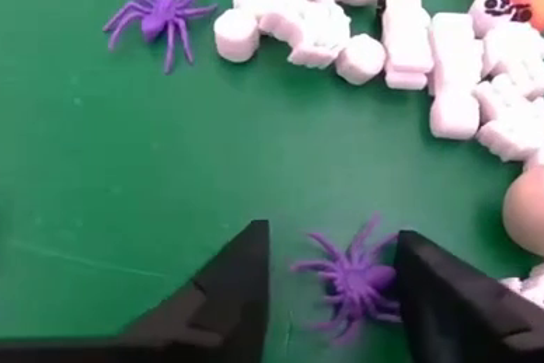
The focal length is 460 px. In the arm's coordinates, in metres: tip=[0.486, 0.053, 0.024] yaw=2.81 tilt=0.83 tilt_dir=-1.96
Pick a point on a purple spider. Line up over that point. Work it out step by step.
Purple spider: pixel (352, 281)
Going straight down, the gripper lands at: (328, 252)
Error right in the picture ~ 0.005 m
Error up in the picture ~ -0.007 m
Picture right, in the arm's axes = (cos(yaw), sin(yaw)) = (cos(2.81), sin(2.81)) = (-0.946, 0.326)
Picture up, in the arm's axes = (-sin(yaw), cos(yaw)) = (-0.326, -0.946)
Move = error right * picture right + error up * picture up = 0.005 * (-0.946, 0.326) + (-0.007) * (-0.326, -0.946) = (-0.002, 0.008) m
New position = tip + move = (0.486, 0.053) + (-0.002, 0.008) = (0.484, 0.061) m
Distance to move = sqrt((-0.002)**2 + 0.008**2) = 0.008 m
Lined up before moving (within 0.02 m)? 0.008 < 0.02, so yes
